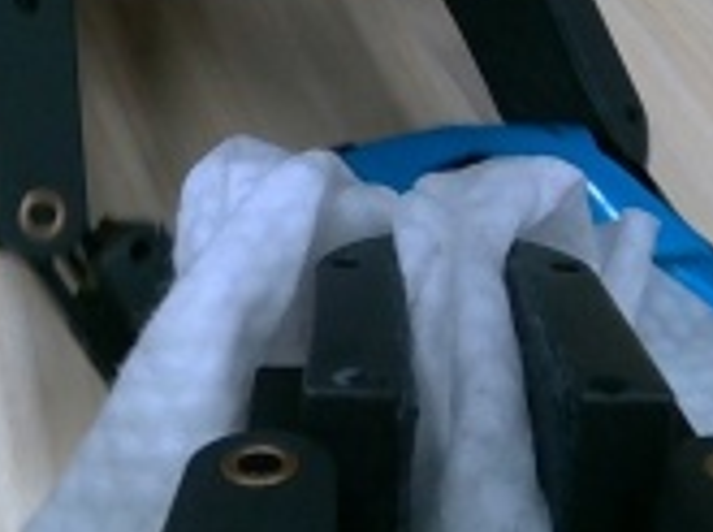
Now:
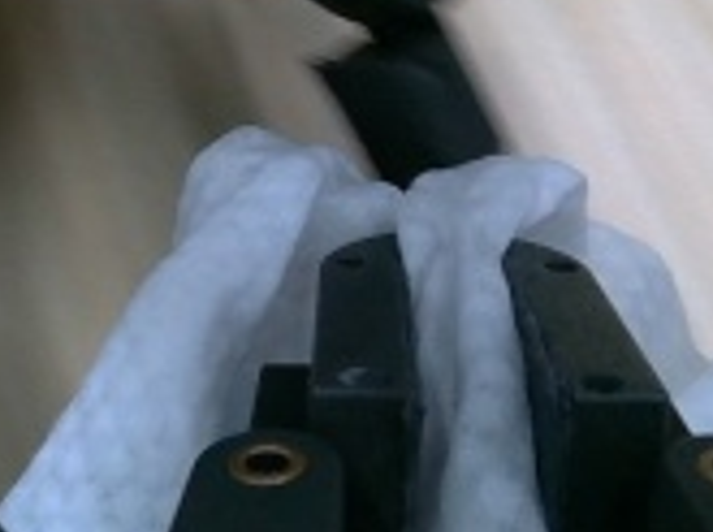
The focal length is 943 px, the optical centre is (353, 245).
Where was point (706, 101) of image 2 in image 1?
out of view
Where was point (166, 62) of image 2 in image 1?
[290, 22]
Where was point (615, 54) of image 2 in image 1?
[667, 14]
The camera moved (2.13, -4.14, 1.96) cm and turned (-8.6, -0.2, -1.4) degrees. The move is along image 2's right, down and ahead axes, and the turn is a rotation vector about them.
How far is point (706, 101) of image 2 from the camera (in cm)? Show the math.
Same point in image 1: out of view, so can't triangulate
Estimated depth: about 16.3 cm
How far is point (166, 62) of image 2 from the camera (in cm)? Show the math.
Same point in image 1: (290, 22)
Lens distortion: small
Corrected for the turn = (290, 22) rotated by (8.6, 0.2, 1.4) degrees = (298, -136)
Disparity in y = -136 - 62 = -198 px
Pixels from centre = -136 - 245 = -381 px
Depth = (focal length * move down - pixels from centre * move ahead) / disparity = (943 * (-4.14) - (-381) * 1.96) / (-198) = (-3904.02 - (-746.76)) / (-198) = -3157.26 / (-198) = 15.9 cm
